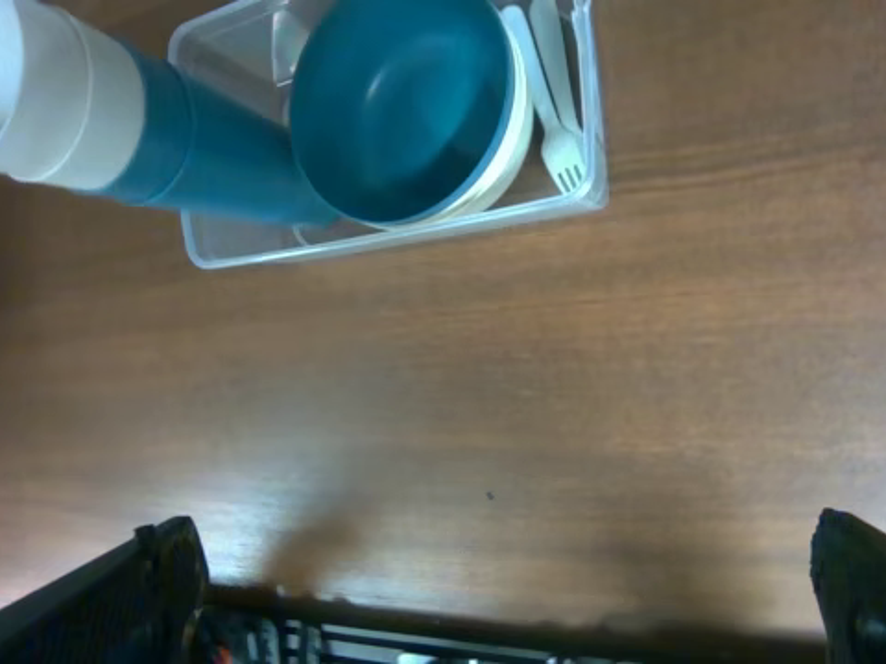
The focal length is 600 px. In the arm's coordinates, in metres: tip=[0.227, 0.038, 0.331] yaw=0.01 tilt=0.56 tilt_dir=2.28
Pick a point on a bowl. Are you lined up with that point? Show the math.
Bowl: pixel (407, 82)
Where the gripper would land: (679, 376)
Gap right in the picture ≈ -0.195 m
Gap up in the picture ≈ 0.218 m
Picture right, in the arm's axes = (cos(yaw), sin(yaw)) = (cos(0.01), sin(0.01)) = (1.000, 0.010)
Picture up, in the arm's axes = (-sin(yaw), cos(yaw)) = (-0.010, 1.000)
Move = gap right × picture right + gap up × picture up = -0.195 × (1.000, 0.010) + 0.218 × (-0.010, 1.000) = (-0.197, 0.216) m
Target = tip + move = (0.227, 0.038) + (-0.197, 0.216) = (0.030, 0.254) m
Length of the move = √((-0.197)² + 0.216²) = 0.292 m
Lined up (within 0.02 m)? 0.292 ≥ 0.02, so no
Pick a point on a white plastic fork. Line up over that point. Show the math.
White plastic fork: pixel (562, 150)
Where the gripper would land: (679, 376)
Gap right in the picture ≈ -0.077 m
Gap up in the picture ≈ 0.157 m
Picture right, in the arm's axes = (cos(yaw), sin(yaw)) = (cos(0.01), sin(0.01)) = (1.000, 0.010)
Picture up, in the arm's axes = (-sin(yaw), cos(yaw)) = (-0.010, 1.000)
Move = gap right × picture right + gap up × picture up = -0.077 × (1.000, 0.010) + 0.157 × (-0.010, 1.000) = (-0.079, 0.156) m
Target = tip + move = (0.227, 0.038) + (-0.079, 0.156) = (0.148, 0.194) m
Length of the move = √((-0.079)² + 0.156²) = 0.175 m
Lined up to begin with (within 0.02 m)? 0.175 ≥ 0.02, so no
